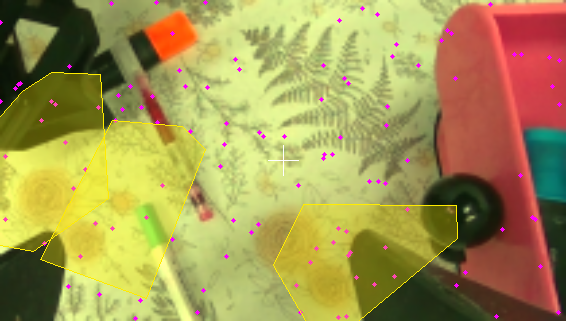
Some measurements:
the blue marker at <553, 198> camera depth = 22.7cm
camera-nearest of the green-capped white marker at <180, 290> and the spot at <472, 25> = the spot at <472, 25>
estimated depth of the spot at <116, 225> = 33.6cm
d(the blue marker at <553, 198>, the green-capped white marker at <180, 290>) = 21.4cm
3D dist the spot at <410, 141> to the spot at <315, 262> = 11.6cm
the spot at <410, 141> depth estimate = 38.9cm
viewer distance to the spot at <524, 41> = 25.2cm
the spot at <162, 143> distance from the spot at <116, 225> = 6.7cm
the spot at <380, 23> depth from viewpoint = 41.3cm
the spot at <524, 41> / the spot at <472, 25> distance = 4.0cm
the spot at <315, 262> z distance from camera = 35.3cm
